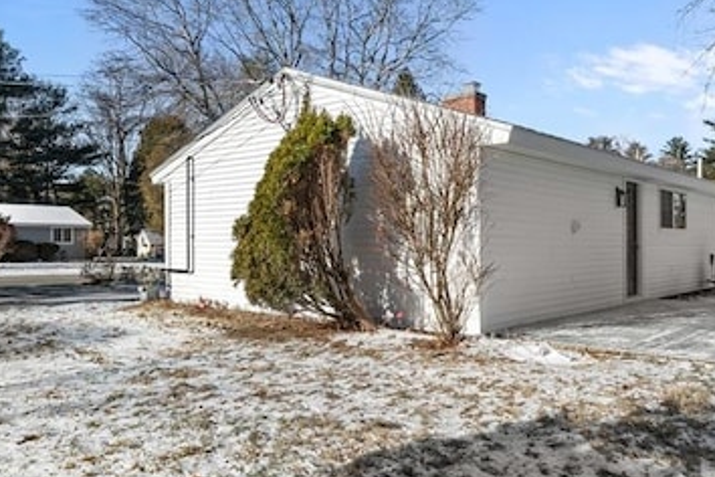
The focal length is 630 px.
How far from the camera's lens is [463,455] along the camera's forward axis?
382 centimetres

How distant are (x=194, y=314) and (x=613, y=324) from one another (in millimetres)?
7106

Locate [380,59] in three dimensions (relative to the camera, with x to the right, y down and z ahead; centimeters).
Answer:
(99, -688, 2460)

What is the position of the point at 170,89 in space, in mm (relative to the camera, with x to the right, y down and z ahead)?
(-6471, -5210, 23335)

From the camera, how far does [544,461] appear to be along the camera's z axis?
3.67 metres

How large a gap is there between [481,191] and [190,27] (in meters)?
17.6

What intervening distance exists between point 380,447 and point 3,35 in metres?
44.0

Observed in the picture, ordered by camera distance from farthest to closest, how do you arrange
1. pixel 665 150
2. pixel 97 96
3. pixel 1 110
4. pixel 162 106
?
pixel 665 150 → pixel 1 110 → pixel 97 96 → pixel 162 106

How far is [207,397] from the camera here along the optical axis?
5460mm

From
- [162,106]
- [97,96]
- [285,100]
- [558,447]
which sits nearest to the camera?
[558,447]

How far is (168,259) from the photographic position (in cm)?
1350

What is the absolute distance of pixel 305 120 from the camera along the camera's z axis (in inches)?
351

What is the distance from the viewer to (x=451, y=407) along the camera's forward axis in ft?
16.0

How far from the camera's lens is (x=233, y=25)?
75.4ft

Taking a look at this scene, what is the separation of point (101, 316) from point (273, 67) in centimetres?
1399

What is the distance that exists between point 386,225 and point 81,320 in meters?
6.08

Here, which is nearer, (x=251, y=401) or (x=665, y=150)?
(x=251, y=401)

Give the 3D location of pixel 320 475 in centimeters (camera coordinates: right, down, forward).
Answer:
(-20, 136, 360)

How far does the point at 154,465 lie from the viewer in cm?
386

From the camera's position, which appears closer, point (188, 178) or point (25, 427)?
point (25, 427)

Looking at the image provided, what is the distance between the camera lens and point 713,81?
452 cm

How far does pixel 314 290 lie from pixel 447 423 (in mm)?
4574

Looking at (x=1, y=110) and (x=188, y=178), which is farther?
(x=1, y=110)
